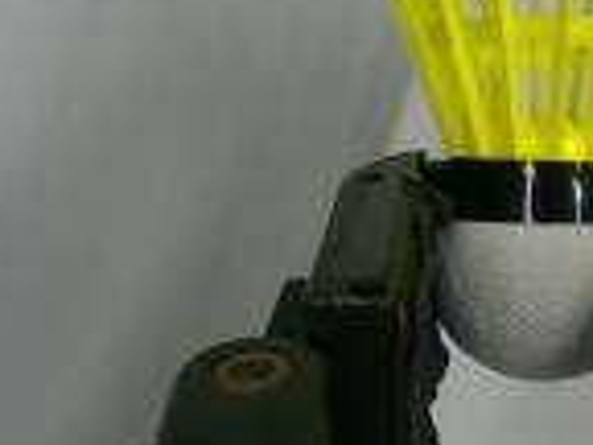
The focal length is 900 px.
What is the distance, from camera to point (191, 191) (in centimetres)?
17.8

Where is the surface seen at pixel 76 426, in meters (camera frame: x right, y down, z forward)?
(-0.039, 0.037, 0.173)

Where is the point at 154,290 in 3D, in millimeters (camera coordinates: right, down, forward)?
(-26, 13, 176)

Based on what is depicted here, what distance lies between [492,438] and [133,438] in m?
0.07

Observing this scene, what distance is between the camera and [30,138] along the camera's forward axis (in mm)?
181

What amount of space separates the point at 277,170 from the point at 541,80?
0.351ft

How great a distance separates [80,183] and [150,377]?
1.54 inches

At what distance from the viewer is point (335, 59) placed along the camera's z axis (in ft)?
0.59

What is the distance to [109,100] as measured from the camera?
0.595 ft

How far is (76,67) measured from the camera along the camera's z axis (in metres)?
0.18

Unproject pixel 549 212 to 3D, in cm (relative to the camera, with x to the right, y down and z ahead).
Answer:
(2.3, -0.1, 7.7)

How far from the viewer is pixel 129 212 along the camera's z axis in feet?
0.58

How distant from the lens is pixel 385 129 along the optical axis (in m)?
0.18

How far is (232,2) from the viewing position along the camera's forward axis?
183mm

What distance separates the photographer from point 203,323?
0.17 metres

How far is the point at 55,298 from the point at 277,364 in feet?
0.37

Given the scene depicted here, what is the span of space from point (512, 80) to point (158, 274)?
0.11m
